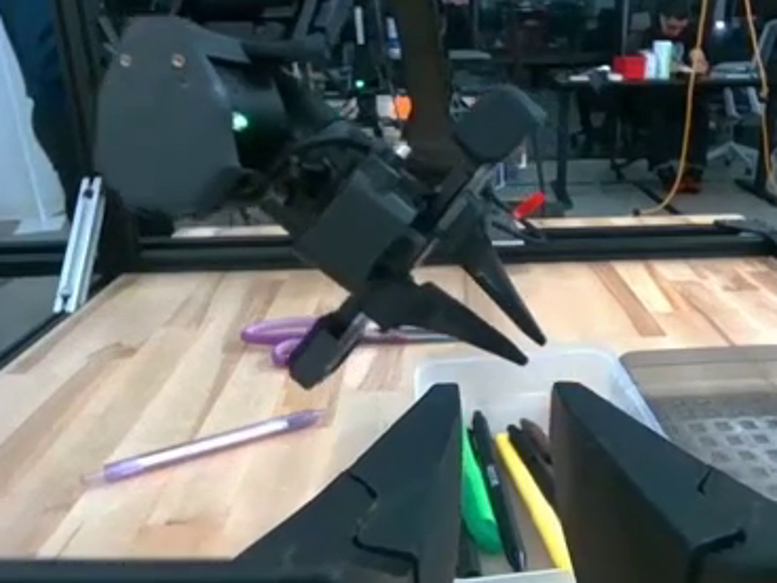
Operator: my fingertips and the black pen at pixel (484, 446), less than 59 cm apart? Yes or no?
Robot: yes
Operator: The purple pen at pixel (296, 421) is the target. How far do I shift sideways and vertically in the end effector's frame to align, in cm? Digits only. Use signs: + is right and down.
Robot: -12, 18
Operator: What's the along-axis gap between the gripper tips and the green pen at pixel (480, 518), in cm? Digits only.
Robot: 19
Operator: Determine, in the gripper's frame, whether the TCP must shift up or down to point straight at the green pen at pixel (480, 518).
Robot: down
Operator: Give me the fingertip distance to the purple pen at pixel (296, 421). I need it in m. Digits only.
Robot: 0.39
